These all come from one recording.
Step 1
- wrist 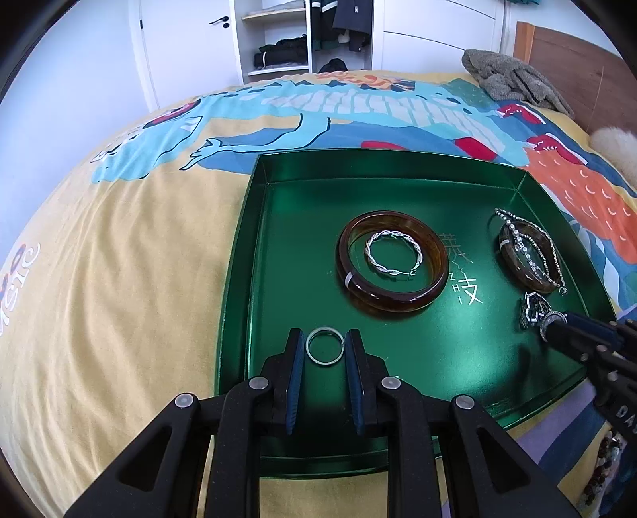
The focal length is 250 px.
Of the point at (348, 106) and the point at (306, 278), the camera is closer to the point at (306, 278).
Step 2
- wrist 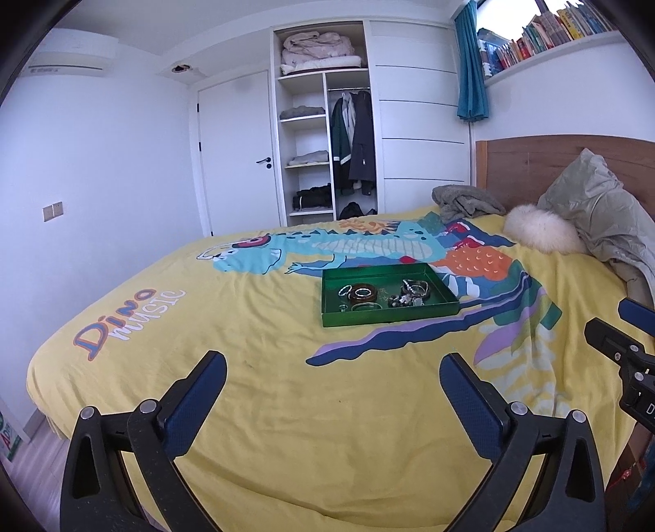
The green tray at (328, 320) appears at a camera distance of 50 cm.
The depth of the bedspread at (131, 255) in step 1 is 17 cm.
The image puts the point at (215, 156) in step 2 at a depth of 219 cm.
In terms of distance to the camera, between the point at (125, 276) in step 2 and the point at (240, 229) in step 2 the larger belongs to the point at (240, 229) in step 2.
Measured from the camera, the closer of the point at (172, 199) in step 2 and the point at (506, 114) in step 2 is the point at (506, 114) in step 2.
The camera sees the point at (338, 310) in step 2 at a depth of 56 cm.
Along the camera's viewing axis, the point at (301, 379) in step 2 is 39 cm out.
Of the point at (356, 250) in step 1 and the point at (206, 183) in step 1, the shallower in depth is the point at (356, 250) in step 1.
